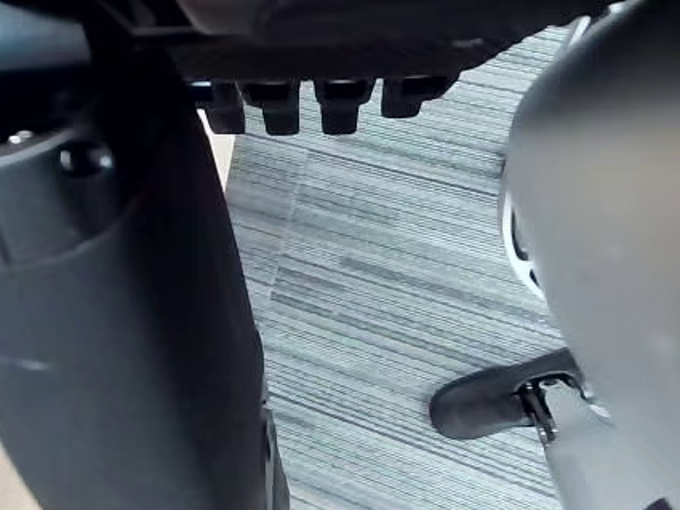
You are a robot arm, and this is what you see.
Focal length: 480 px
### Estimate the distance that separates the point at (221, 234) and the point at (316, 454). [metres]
0.614

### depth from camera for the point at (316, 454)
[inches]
24.8

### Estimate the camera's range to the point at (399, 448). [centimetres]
61.7

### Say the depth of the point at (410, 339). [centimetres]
59.9

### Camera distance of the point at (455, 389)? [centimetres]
59.4

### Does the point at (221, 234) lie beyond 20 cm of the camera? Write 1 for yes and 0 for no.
0

